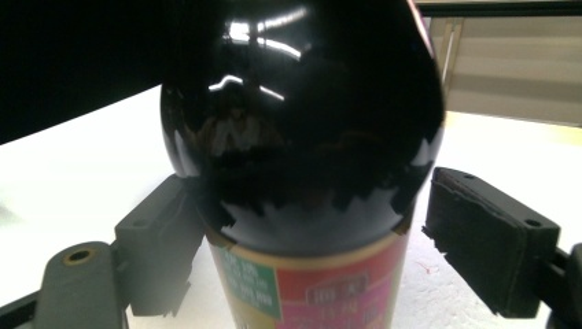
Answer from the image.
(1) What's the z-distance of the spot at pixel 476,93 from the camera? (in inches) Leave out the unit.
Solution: 52.5
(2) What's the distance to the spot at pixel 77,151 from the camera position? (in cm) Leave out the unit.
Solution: 40.6
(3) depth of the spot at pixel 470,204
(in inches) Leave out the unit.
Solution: 3.1
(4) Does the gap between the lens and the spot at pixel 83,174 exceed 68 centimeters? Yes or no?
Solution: No.
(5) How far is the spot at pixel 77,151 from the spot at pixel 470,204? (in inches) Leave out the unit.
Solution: 18.6
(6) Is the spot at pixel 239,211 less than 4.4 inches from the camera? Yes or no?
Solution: Yes.
